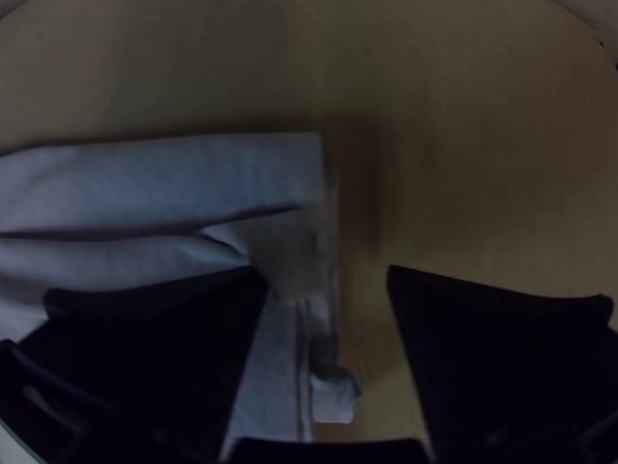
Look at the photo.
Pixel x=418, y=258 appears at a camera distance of 0.13m.
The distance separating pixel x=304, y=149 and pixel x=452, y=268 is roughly 0.09m.
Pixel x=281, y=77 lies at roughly 0.12m from the camera.
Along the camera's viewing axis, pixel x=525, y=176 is 0.13m out.
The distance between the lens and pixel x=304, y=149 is 0.10m.
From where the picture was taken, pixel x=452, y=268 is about 0.13m away.
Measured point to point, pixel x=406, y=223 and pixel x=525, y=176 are 0.08m apart.
